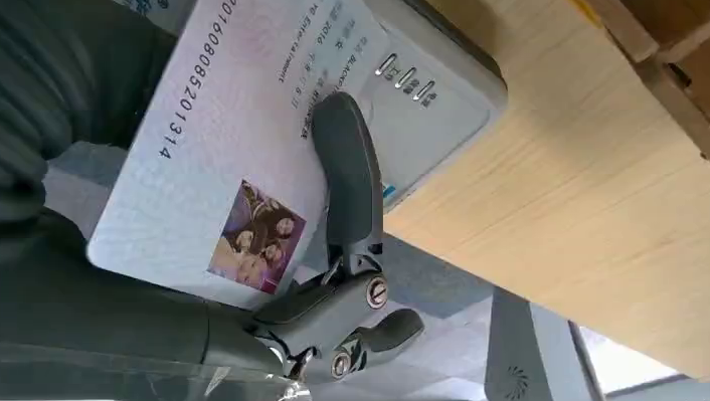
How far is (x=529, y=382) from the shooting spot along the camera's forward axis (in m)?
1.157

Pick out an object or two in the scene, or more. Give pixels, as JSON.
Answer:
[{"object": "white card", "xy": [223, 136]}, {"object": "light wood table", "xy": [564, 196]}, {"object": "grey-white sensor", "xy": [433, 85]}]

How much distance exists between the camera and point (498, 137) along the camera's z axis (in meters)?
0.184

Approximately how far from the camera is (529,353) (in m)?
1.195

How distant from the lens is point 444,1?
0.142 metres
